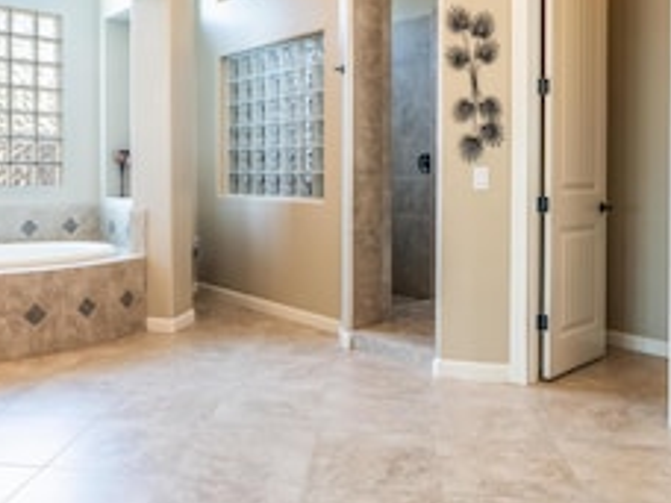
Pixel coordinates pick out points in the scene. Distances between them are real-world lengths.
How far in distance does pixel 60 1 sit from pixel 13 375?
137 inches

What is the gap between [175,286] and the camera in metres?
4.92

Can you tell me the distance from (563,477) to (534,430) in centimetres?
47

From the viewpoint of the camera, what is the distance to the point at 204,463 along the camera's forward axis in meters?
2.79

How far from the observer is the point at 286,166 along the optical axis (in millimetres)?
5468

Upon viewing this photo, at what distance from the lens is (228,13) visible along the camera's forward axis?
5824 millimetres

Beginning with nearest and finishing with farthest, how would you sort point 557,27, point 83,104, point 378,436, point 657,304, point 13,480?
point 13,480
point 378,436
point 557,27
point 657,304
point 83,104

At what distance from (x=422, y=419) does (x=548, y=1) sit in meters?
2.25

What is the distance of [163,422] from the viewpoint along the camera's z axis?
3209 mm

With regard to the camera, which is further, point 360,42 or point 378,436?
point 360,42

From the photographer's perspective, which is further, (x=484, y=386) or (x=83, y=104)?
(x=83, y=104)

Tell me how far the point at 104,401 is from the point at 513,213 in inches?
91.5

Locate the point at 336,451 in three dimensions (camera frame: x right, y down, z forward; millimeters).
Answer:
(-3, 803, 2926)

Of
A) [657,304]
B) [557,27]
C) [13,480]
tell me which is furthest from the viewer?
[657,304]

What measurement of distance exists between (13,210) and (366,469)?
13.6 feet

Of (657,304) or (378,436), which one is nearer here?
(378,436)

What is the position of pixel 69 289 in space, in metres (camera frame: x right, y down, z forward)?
(-1.73, 0.22, 4.42)

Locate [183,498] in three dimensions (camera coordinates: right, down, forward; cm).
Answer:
(-54, 85, 250)

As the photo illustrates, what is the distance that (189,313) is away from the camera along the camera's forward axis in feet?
17.0

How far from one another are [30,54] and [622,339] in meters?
5.10

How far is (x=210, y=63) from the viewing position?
6102mm

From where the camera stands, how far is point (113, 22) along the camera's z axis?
5.97 meters

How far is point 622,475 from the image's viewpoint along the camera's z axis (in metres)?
2.74
